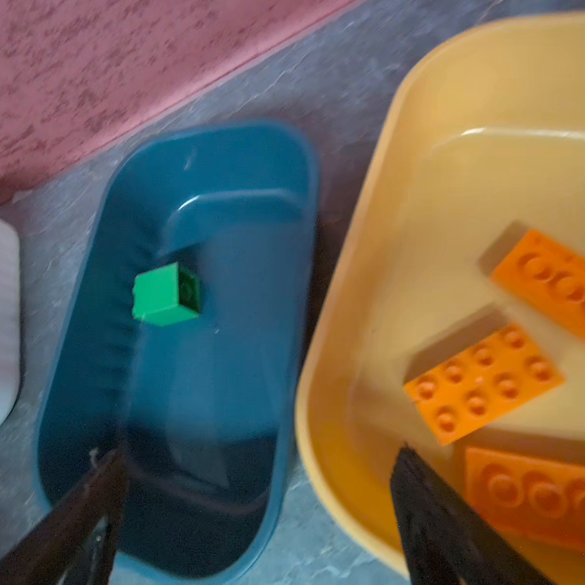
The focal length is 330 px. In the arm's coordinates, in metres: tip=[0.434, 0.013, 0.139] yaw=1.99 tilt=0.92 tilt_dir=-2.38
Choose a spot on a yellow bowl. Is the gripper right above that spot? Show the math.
Yellow bowl: pixel (375, 243)
Where the gripper would land: (303, 454)
Gap right in the picture ≈ 0.041 m
Gap up in the picture ≈ 0.103 m
Picture right, in the arm's axes = (cos(yaw), sin(yaw)) = (cos(1.99), sin(1.99)) = (-0.407, 0.913)
Picture up, in the arm's axes = (-sin(yaw), cos(yaw)) = (-0.913, -0.407)
Move = gap right * picture right + gap up * picture up = 0.041 * (-0.407, 0.913) + 0.103 * (-0.913, -0.407) = (-0.111, -0.004) m
New position = tip + move = (0.434, 0.013) + (-0.111, -0.004) = (0.323, 0.009) m
Distance to move = sqrt((-0.111)^2 + (-0.004)^2) = 0.111 m
Lined up (within 0.02 m)? 0.111 >= 0.02, so no
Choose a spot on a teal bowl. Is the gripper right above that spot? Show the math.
Teal bowl: pixel (213, 147)
Where the gripper would land: (303, 454)
Gap right in the picture ≈ -0.058 m
Gap up in the picture ≈ 0.187 m
Picture right, in the arm's axes = (cos(yaw), sin(yaw)) = (cos(1.99), sin(1.99)) = (-0.407, 0.913)
Picture up, in the arm's axes = (-sin(yaw), cos(yaw)) = (-0.913, -0.407)
Move = gap right * picture right + gap up * picture up = -0.058 * (-0.407, 0.913) + 0.187 * (-0.913, -0.407) = (-0.147, -0.129) m
New position = tip + move = (0.434, 0.013) + (-0.147, -0.129) = (0.287, -0.116) m
Distance to move = sqrt((-0.147)^2 + (-0.129)^2) = 0.196 m
Lined up (within 0.02 m)? 0.196 >= 0.02, so no
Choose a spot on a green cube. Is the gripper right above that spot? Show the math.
Green cube: pixel (167, 294)
Where the gripper would land: (303, 454)
Gap right in the picture ≈ -0.103 m
Gap up in the picture ≈ 0.094 m
Picture right, in the arm's axes = (cos(yaw), sin(yaw)) = (cos(1.99), sin(1.99)) = (-0.407, 0.913)
Picture up, in the arm's axes = (-sin(yaw), cos(yaw)) = (-0.913, -0.407)
Move = gap right * picture right + gap up * picture up = -0.103 * (-0.407, 0.913) + 0.094 * (-0.913, -0.407) = (-0.044, -0.132) m
New position = tip + move = (0.434, 0.013) + (-0.044, -0.132) = (0.390, -0.119) m
Distance to move = sqrt((-0.044)^2 + (-0.132)^2) = 0.139 m
Lined up (within 0.02 m)? 0.139 >= 0.02, so no
